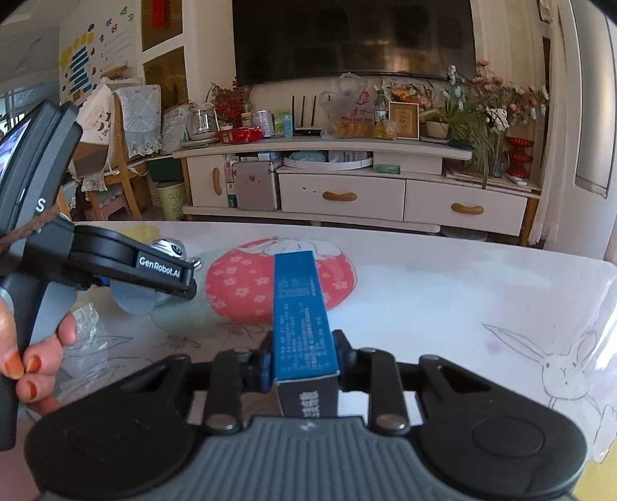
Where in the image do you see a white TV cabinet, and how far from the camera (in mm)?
(347, 192), 1150 mm

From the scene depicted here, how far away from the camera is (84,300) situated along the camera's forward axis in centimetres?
24.0

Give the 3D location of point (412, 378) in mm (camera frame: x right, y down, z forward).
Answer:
(34, 35, 84)

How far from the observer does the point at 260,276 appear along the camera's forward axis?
0.848 feet

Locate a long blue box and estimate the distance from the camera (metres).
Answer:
[301,308], 0.120 metres

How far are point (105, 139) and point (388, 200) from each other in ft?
4.969

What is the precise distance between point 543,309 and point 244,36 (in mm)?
1652

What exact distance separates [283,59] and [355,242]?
133.4 cm

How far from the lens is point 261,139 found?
1247 mm

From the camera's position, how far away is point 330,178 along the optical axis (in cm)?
114.2

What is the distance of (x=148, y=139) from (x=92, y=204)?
1.998 ft

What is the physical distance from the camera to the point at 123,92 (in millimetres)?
1066

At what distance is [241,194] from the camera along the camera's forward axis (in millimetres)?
1303

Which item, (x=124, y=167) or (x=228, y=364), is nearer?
(x=228, y=364)

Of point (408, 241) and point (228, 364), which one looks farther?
point (408, 241)

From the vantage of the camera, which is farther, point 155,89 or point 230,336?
point 155,89

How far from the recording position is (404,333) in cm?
18.7

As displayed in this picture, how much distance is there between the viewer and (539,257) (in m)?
0.248

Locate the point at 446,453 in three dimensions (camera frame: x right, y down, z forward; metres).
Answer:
(0.028, 0.037, 0.043)
